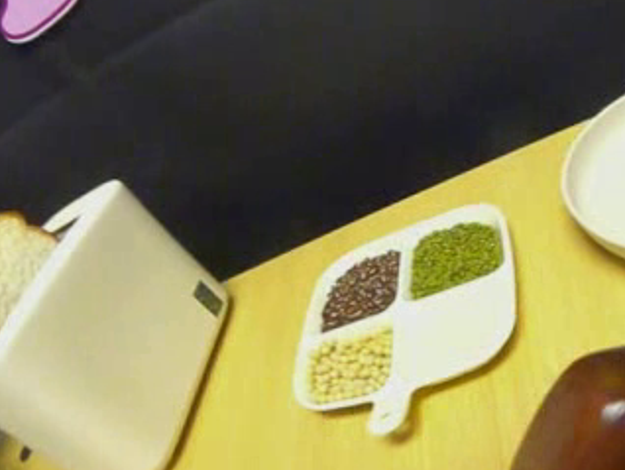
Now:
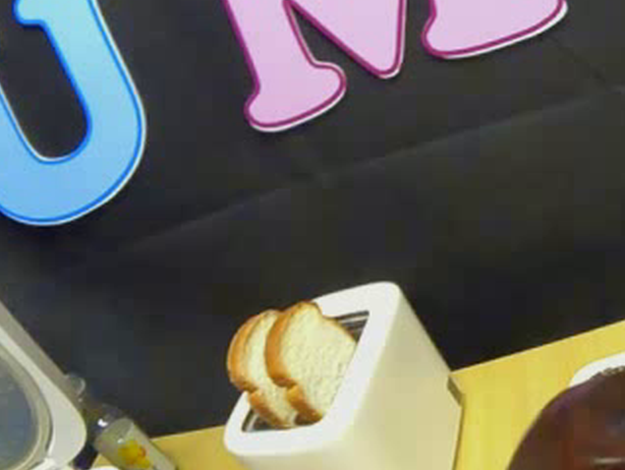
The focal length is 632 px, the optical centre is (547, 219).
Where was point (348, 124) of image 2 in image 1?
[99, 20]
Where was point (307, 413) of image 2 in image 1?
out of view
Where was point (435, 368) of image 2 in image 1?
[176, 273]
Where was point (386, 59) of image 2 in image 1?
out of view
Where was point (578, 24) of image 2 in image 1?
out of view
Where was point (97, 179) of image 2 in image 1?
out of view
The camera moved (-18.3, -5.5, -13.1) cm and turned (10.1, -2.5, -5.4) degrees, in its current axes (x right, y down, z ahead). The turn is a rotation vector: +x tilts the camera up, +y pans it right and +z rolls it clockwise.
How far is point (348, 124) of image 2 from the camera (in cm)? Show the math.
Match in image 1: (99, 20)
Lens distortion: too large to triangulate
Estimated depth: about 64.1 cm
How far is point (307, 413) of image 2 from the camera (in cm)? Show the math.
Match in image 1: out of view, so can't triangulate
Estimated depth: about 41.2 cm
